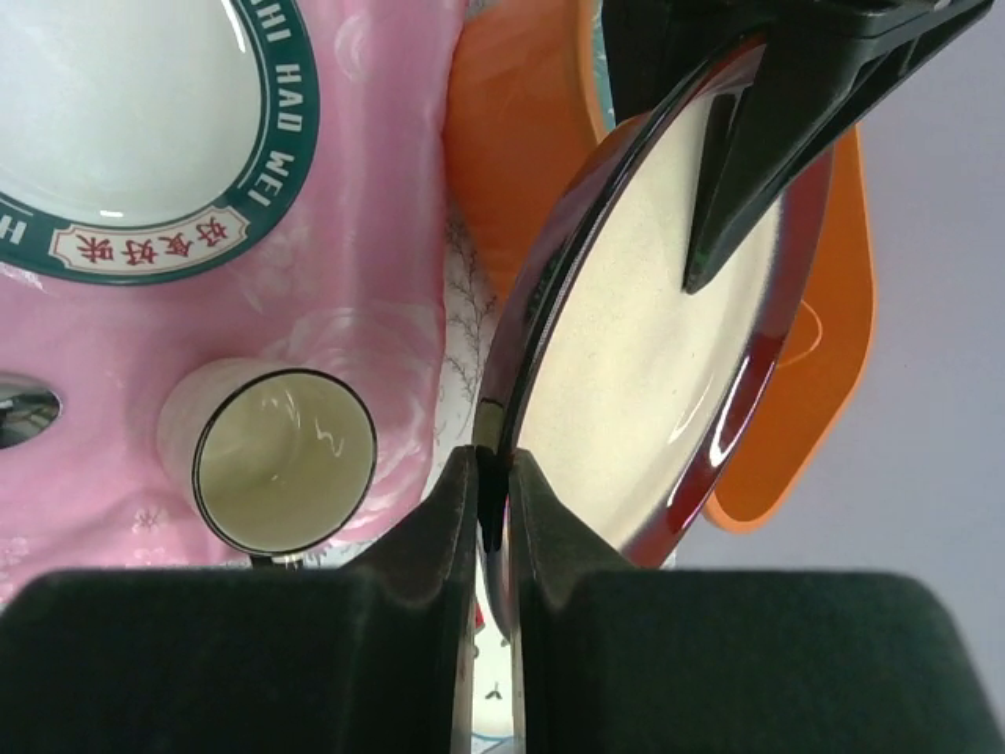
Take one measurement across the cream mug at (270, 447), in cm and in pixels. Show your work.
True size ≈ 10.9 cm
Endpoints: (195, 372), (345, 522)
Apparent size = √((345 - 195)² + (522 - 372)²) = 212 px
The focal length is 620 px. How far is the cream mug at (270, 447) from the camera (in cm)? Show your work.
Distance from the camera = focal length × true size / apparent size = 620 × 10.9 / 212 = 31.9 cm
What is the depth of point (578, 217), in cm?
12.8
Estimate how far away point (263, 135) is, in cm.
32.8
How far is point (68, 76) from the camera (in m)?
0.275
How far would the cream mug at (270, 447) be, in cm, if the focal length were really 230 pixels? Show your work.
Distance from the camera = focal length × true size / apparent size = 230 × 10.9 / 212 = 11.8 cm
